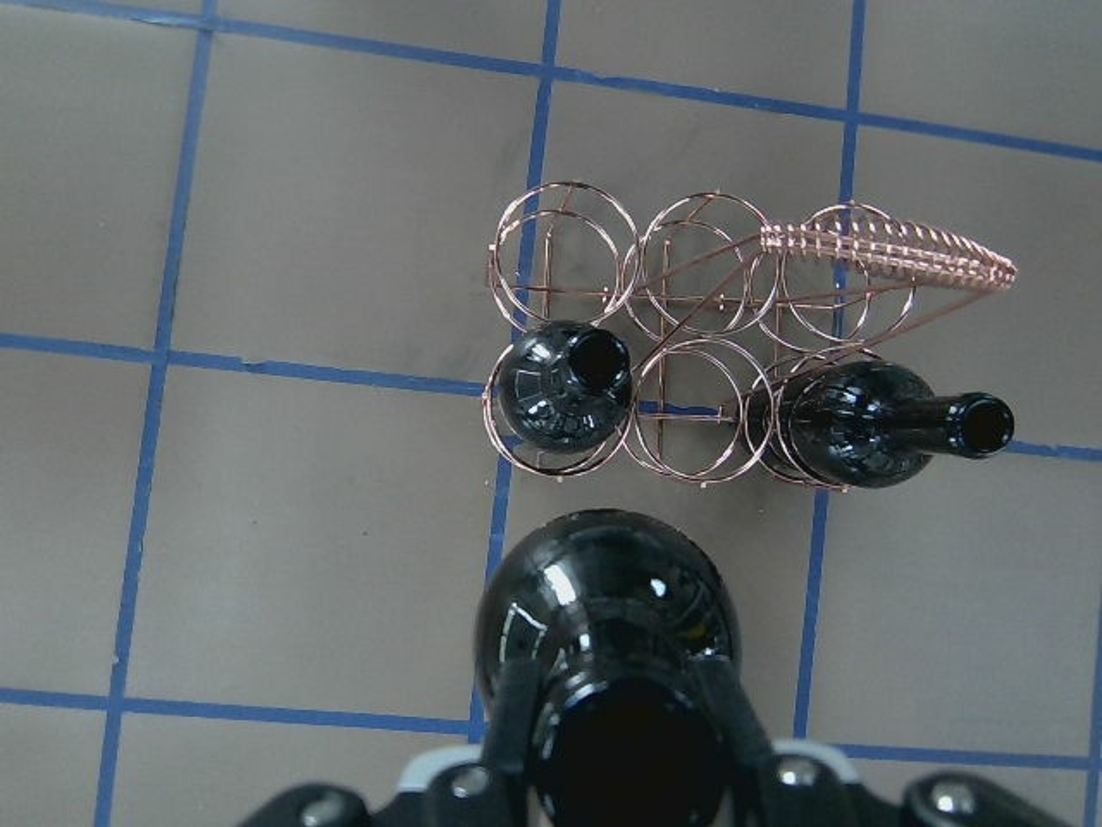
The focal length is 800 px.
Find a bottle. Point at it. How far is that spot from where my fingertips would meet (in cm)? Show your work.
Where the fingertips would meet: at (614, 708), depth: about 16.0 cm
Bottle: at (563, 378), depth: about 32.9 cm
Forward = object depth - fingertip depth = 32.9 - 16.0 = 16.9 cm
Right of the fingertips: about -1.0 cm
Down from the fingertips: about -7.3 cm
Distance = sqrt(forward^2 + right^2 + down^2) = sqrt(16.9^2 + (-1.0)^2 + (-7.3)^2) = 18.4 cm
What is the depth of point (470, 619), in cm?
56.8
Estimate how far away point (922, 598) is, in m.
0.61
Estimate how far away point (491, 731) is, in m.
0.13
